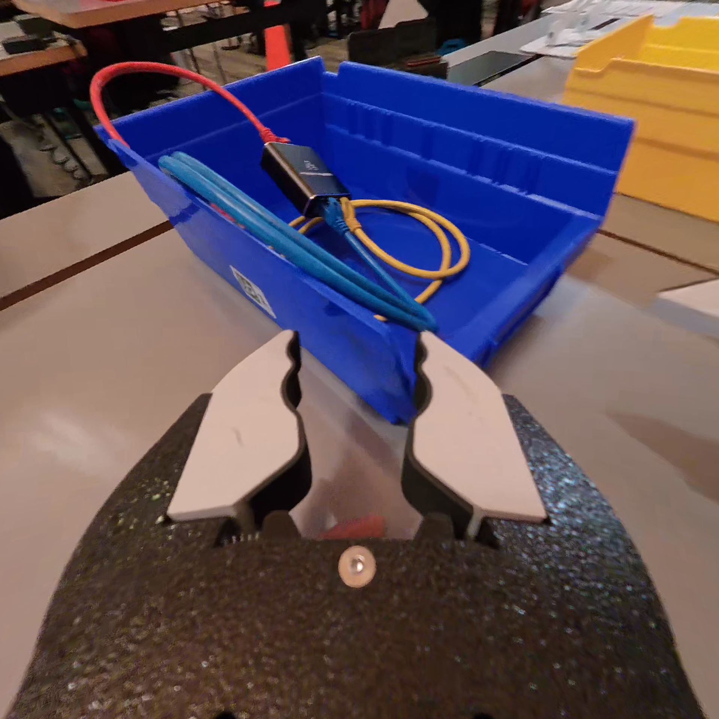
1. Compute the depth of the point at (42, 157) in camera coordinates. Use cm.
About 211.4cm
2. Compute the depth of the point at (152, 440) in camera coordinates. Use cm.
About 18.8cm
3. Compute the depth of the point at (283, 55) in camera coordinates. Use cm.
About 243.1cm
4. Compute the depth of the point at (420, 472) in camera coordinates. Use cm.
About 6.9cm
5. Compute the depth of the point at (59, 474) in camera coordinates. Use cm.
About 17.9cm
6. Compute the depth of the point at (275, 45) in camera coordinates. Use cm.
About 240.0cm
